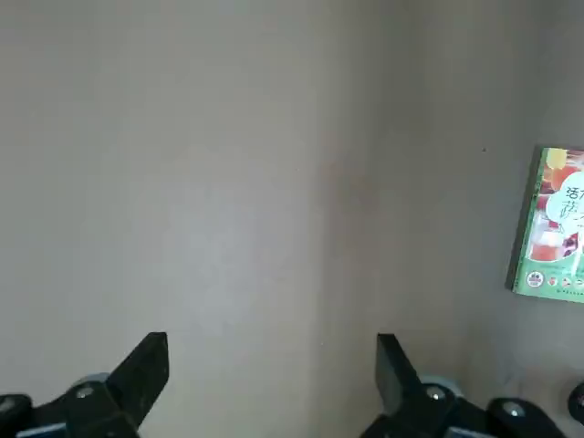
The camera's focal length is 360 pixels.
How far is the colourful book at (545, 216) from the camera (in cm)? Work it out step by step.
Real span ~ 24.4 cm
Opposite edges: (545, 147), (545, 297)
Span in pixels = 297 - 147 = 150 px
Depth = focal length * real span / span in pixels = 360 * 24.4 / 150 = 58.6 cm
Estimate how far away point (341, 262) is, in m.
0.582
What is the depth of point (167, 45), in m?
0.533
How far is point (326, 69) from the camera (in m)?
0.539
